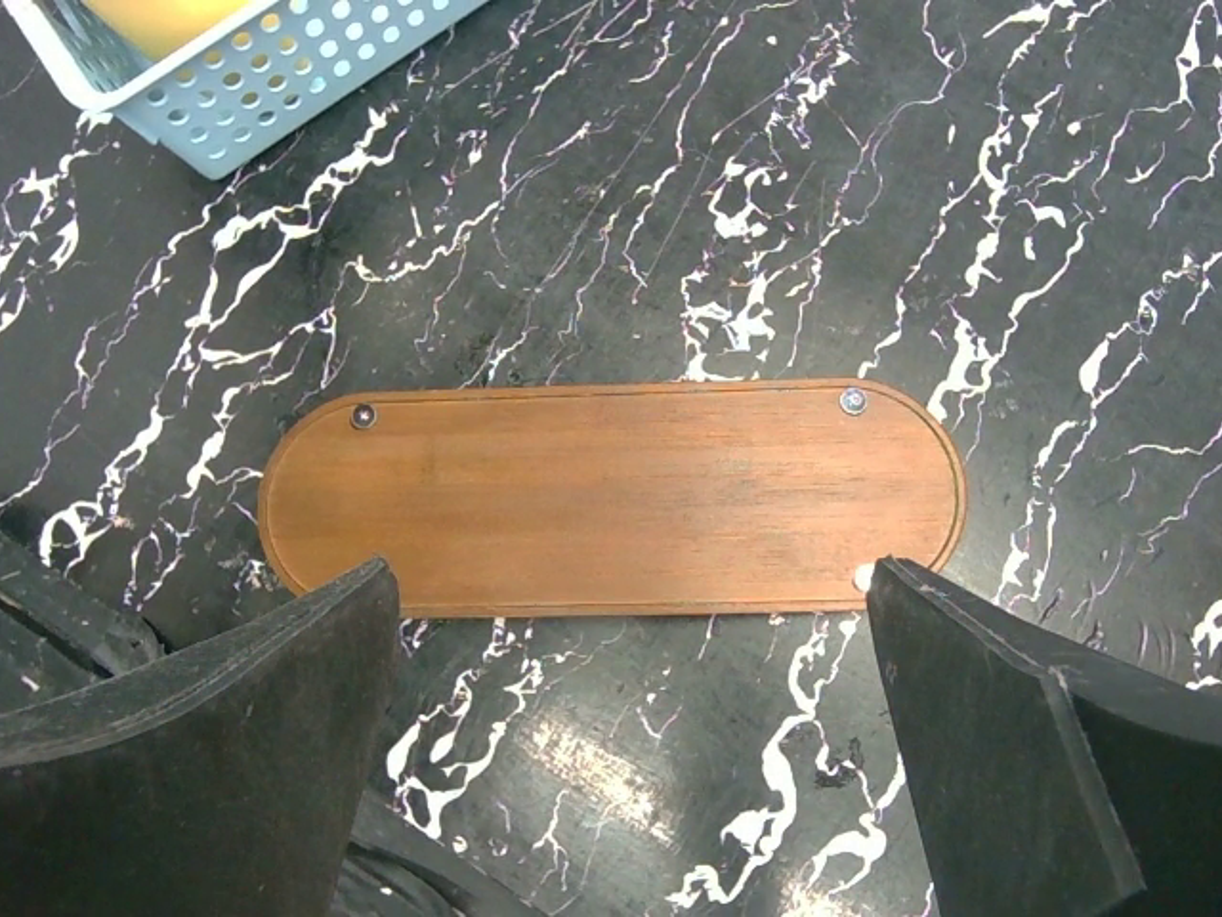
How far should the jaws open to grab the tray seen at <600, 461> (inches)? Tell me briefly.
Side to side, the width of the tray seen at <600, 461> is about 4.0 inches.
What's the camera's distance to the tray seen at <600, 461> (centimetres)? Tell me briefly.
The range from the camera to the tray seen at <600, 461> is 36.2 centimetres.
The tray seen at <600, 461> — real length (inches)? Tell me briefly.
The actual length of the tray seen at <600, 461> is close to 12.1 inches.
